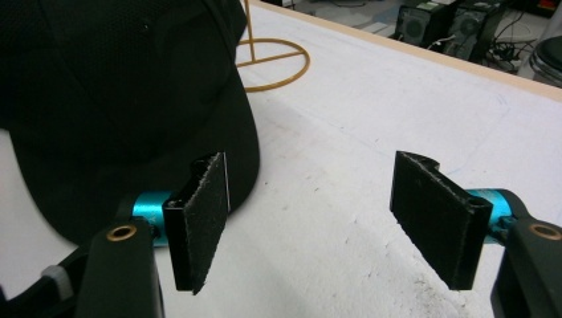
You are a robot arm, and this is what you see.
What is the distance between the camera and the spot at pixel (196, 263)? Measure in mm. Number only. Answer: 74
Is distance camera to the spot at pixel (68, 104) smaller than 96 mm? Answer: no
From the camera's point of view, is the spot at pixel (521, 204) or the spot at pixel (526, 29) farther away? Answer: spot at pixel (526, 29)
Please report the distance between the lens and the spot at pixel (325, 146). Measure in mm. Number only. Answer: 282
